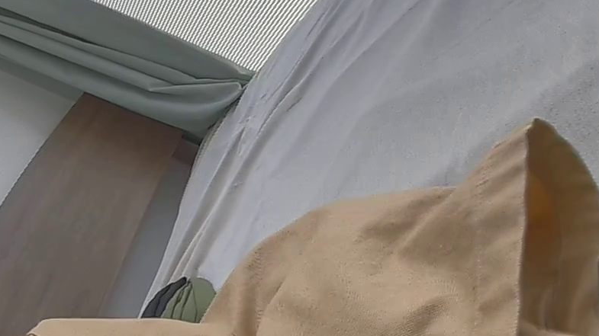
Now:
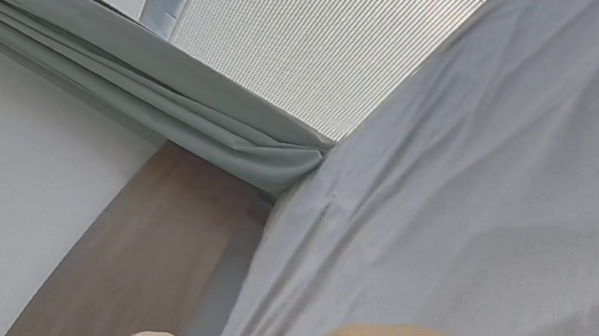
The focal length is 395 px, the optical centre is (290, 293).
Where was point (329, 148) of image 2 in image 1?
[249, 79]
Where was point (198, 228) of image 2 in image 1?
[124, 178]
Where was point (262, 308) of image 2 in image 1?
[184, 246]
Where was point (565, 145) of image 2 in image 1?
[448, 9]
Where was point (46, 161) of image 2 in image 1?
out of view
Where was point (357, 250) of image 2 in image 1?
[262, 164]
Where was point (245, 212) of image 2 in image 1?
[171, 155]
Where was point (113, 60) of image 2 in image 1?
[18, 18]
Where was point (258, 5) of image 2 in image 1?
out of view
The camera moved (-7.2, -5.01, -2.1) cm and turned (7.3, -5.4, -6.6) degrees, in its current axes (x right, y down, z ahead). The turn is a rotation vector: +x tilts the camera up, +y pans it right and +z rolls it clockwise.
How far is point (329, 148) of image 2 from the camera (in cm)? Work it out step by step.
Match in image 1: (249, 79)
Lens distortion: too large to triangulate
Depth ≈ 128.4 cm
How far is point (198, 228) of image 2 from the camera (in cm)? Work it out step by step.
Match in image 1: (124, 178)
Lens distortion: too large to triangulate
Depth ≈ 129.1 cm
